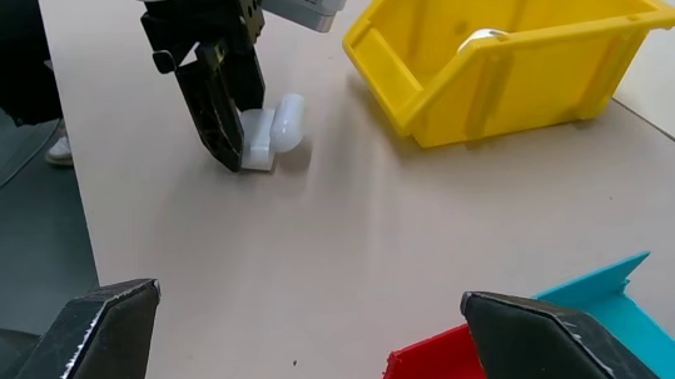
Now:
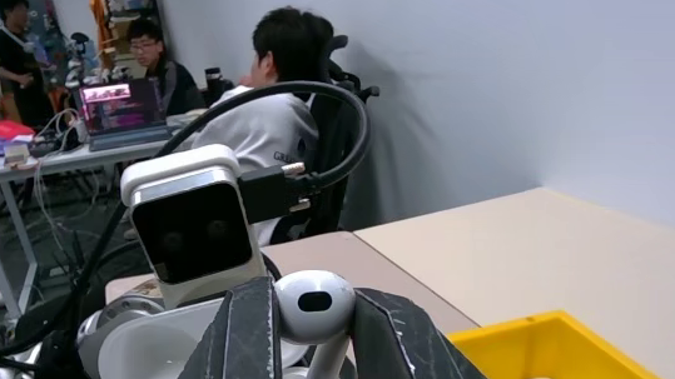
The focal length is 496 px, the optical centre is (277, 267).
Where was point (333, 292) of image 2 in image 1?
moved
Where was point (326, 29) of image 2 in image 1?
out of view
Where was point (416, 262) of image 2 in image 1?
out of view
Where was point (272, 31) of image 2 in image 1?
out of view
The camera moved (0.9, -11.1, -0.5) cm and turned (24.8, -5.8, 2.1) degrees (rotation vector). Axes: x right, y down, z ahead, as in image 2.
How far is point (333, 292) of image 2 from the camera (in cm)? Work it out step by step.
Match in image 1: it moved, so can't triangulate
Estimated depth ≈ 9.8 cm
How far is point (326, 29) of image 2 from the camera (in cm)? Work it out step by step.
Match in image 1: out of view, so can't triangulate
Estimated depth ≈ 125.0 cm
